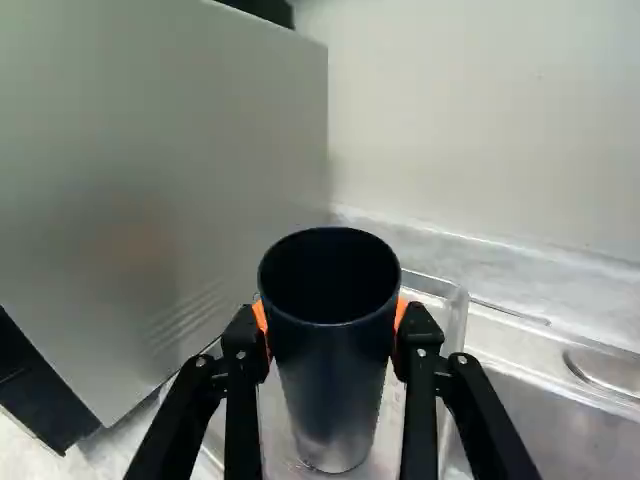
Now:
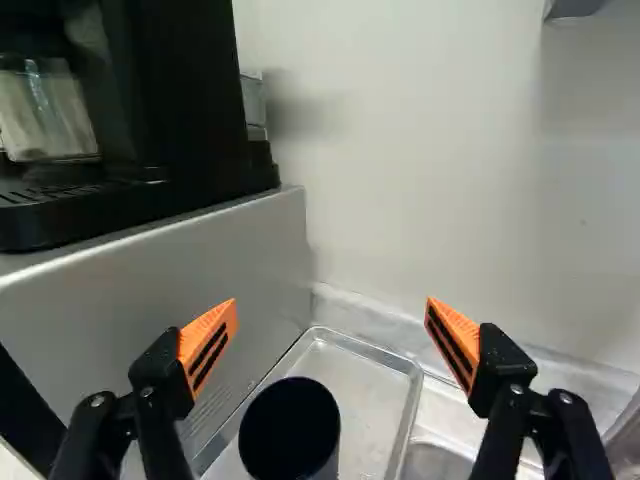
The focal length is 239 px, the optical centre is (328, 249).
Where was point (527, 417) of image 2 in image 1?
on the gripper
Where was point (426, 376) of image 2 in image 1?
[470, 298]
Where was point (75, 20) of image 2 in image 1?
out of view
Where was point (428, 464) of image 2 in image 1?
hidden
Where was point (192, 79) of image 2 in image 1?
out of view
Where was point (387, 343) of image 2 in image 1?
[419, 267]
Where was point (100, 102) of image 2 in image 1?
out of view
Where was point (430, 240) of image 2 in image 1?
[490, 120]
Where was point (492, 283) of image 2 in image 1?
[569, 173]
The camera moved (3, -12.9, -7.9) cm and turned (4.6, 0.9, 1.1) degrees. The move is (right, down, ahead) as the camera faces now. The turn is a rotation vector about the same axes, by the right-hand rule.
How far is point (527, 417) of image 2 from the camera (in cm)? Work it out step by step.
Same point in image 1: it moves with the camera, so can't triangulate
Estimated depth ≈ 9.4 cm
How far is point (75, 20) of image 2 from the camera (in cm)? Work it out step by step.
Same point in image 1: out of view, so can't triangulate
Estimated depth ≈ 20.9 cm
